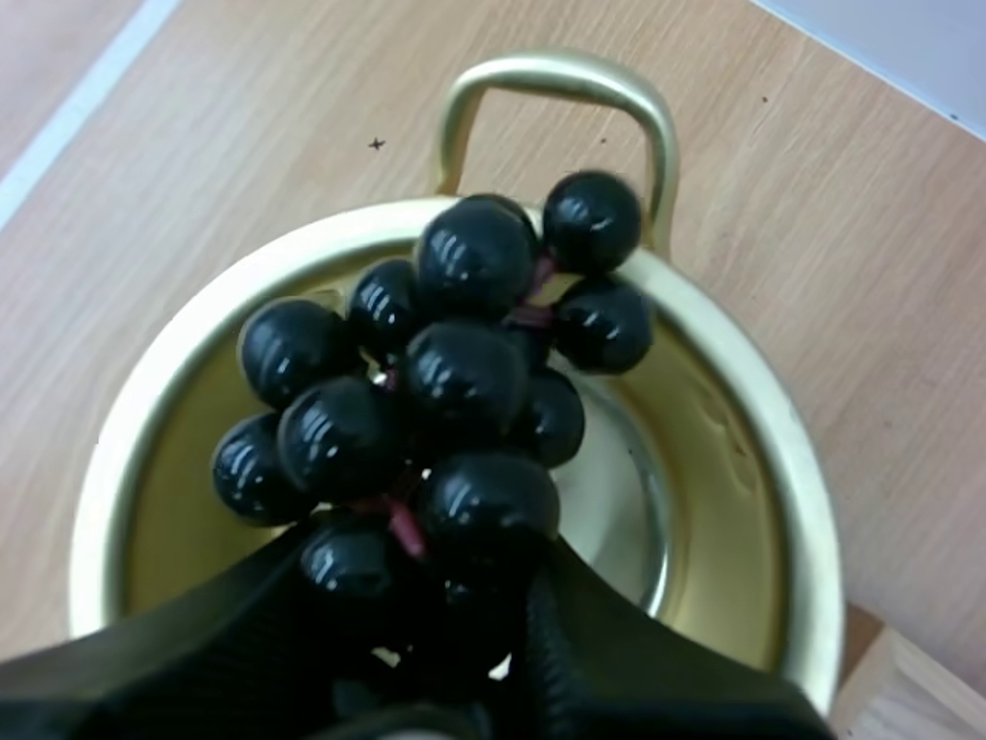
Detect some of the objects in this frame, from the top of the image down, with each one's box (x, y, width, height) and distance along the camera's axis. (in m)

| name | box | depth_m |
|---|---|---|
| gold metal pot | [69, 52, 774, 660] | 0.161 |
| wooden block | [830, 607, 156, 133] | 0.172 |

